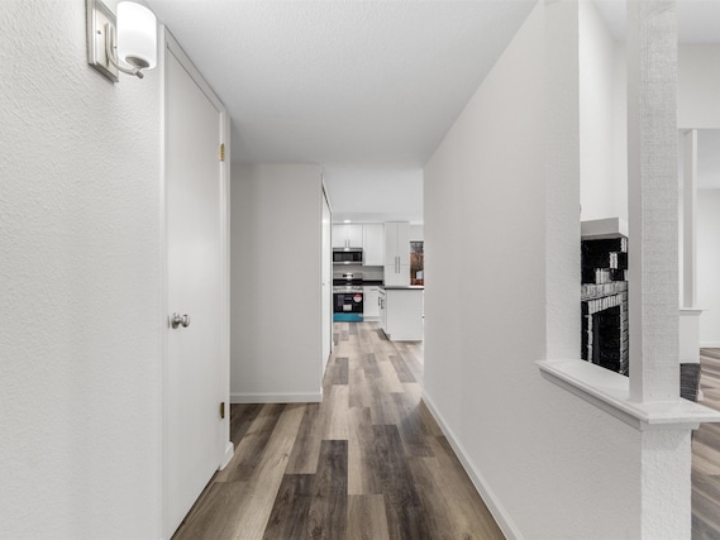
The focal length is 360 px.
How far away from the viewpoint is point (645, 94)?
3.11 ft

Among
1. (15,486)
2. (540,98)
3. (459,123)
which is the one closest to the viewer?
(15,486)

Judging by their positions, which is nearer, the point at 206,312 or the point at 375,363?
the point at 206,312

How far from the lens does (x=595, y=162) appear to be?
67.2 inches

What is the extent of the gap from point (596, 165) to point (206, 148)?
2024 mm

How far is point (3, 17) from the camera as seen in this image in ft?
2.62

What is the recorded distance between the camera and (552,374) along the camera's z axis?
1275 mm

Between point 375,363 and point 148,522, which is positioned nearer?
point 148,522

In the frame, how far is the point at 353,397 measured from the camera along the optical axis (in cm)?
357

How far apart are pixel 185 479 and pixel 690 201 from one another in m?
3.61

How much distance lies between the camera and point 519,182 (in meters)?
1.58

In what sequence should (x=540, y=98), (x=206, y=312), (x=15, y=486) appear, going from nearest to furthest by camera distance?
1. (x=15, y=486)
2. (x=540, y=98)
3. (x=206, y=312)

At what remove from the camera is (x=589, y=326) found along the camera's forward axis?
1387mm

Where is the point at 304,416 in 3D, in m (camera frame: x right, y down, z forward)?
(-0.49, 1.28, 3.13)

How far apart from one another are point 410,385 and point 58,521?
3383mm

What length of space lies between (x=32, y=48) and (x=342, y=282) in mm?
8517

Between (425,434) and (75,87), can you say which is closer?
(75,87)

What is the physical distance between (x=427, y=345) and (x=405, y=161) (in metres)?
1.81

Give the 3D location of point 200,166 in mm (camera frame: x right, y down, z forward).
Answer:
(-864, -561, 1938)

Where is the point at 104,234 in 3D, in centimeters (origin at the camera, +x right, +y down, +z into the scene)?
(-82, -11, 114)

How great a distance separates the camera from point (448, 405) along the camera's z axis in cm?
267

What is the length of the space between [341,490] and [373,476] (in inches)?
9.3

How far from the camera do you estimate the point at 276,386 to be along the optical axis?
3.51 meters
